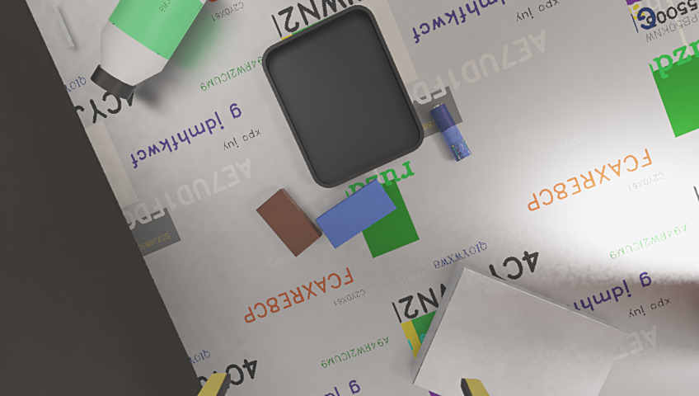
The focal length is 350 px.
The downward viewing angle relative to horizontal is 85 degrees.
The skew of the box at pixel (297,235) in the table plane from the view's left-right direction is 50 degrees.
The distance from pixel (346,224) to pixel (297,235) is 46mm.
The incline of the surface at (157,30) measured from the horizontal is 51 degrees.
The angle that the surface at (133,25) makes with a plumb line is 74 degrees.
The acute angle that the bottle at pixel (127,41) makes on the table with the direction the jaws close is 55 degrees.
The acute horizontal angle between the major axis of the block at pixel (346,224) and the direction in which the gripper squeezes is 35 degrees.
